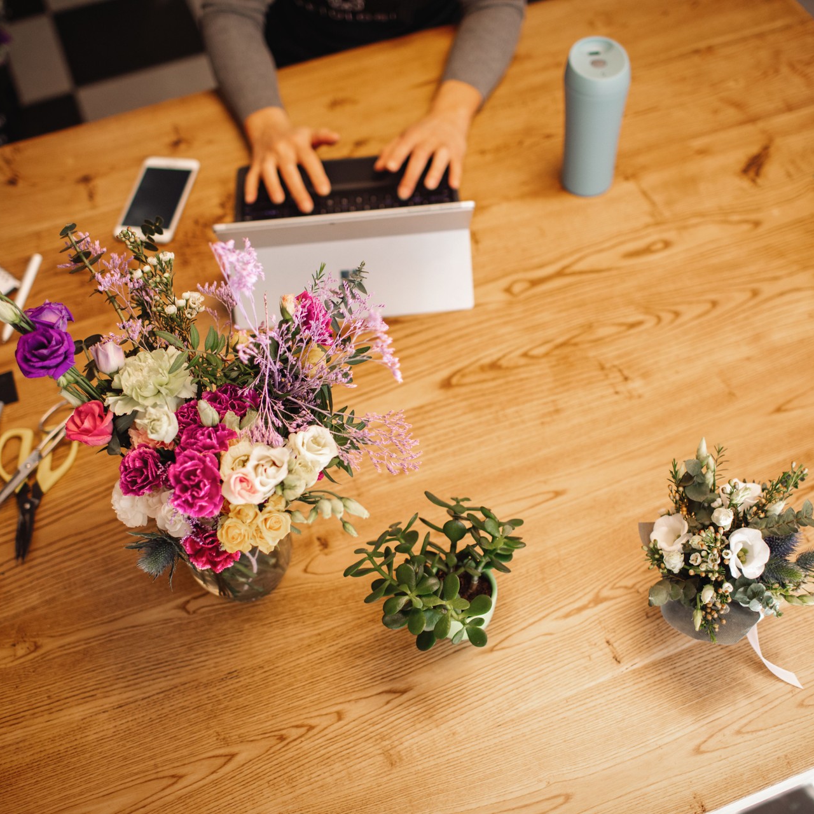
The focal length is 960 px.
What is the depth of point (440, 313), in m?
1.119
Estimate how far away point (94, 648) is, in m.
0.953
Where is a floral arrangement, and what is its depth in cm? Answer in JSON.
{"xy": [213, 399], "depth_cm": 77.1}
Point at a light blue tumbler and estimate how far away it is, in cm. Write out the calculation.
Location: (593, 112)
Opposite edges: (586, 194), (600, 37)
Apparent size = sqrt((600 - 586)^2 + (194 - 37)^2) = 158 px
True size: about 17.7 cm
Depth = focal length * true size / apparent size = 960 * 17.7 / 158 = 107.5 cm
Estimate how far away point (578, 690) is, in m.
0.896
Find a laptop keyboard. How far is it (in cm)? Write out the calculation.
Location: (345, 193)
Opposite edges: (235, 200), (455, 191)
Apparent size = sqrt((455 - 235)^2 + (200 - 191)^2) = 220 px
True size: about 26.2 cm
Depth = focal length * true size / apparent size = 960 * 26.2 / 220 = 114.3 cm
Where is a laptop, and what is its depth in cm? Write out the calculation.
Location: (364, 234)
Opposite edges: (215, 225), (471, 252)
Apparent size = sqrt((471 - 215)^2 + (252 - 225)^2) = 257 px
True size: about 29.4 cm
Depth = focal length * true size / apparent size = 960 * 29.4 / 257 = 109.8 cm
